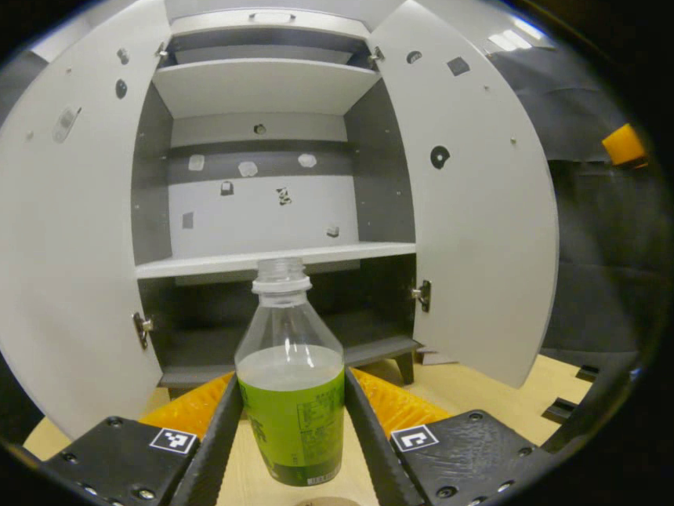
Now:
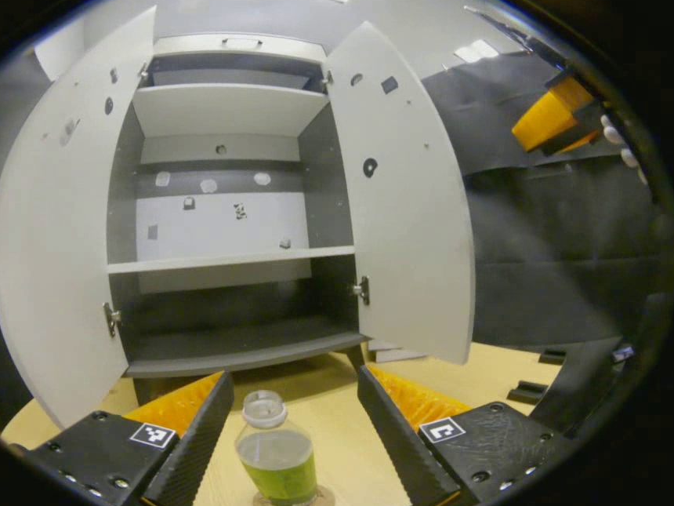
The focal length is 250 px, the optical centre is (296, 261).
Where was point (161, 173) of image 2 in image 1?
[195, 157]
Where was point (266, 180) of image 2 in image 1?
[311, 162]
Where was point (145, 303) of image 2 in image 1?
[180, 295]
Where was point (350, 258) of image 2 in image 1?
[410, 258]
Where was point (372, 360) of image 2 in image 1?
[419, 363]
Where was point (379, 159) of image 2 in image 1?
[451, 148]
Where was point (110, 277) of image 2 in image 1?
[140, 282]
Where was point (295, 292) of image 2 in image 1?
[342, 286]
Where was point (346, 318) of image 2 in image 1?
[396, 316]
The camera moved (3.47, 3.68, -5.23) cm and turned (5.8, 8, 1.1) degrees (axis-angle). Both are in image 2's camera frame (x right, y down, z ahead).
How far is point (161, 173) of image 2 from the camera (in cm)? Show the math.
In image 1: (195, 157)
Lens distortion: too large to triangulate
Depth by eye ~ 57.5 cm
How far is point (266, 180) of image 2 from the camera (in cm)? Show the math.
In image 1: (311, 162)
Lens distortion: too large to triangulate
Depth by eye ~ 67.3 cm
